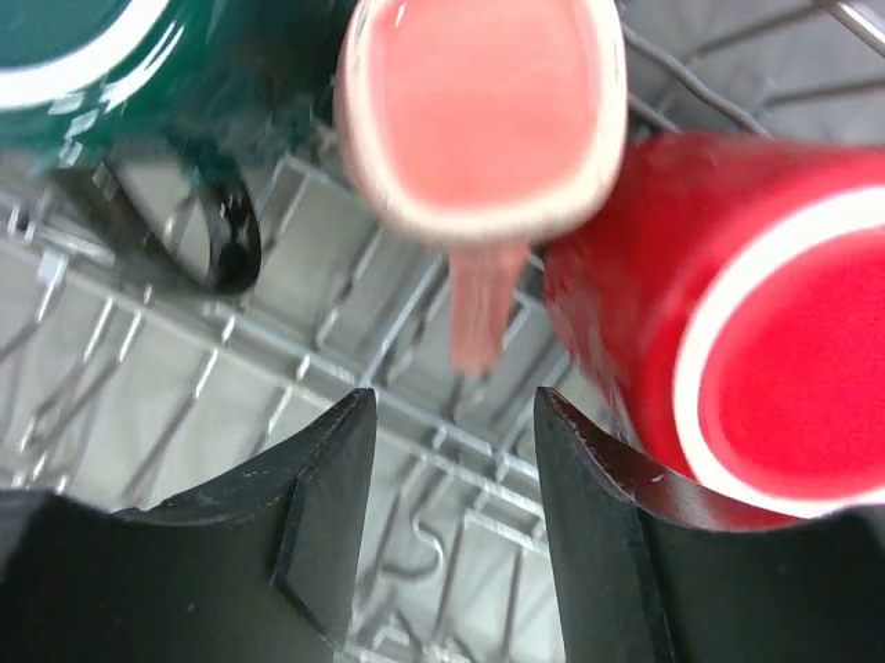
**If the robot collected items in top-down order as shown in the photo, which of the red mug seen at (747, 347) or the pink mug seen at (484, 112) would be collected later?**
The red mug

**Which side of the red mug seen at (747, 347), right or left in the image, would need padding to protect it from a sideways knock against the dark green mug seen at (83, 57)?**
Left

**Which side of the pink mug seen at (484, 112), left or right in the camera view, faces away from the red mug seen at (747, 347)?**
Left

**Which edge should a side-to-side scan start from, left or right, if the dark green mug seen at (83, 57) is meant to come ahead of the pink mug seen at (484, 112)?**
Left

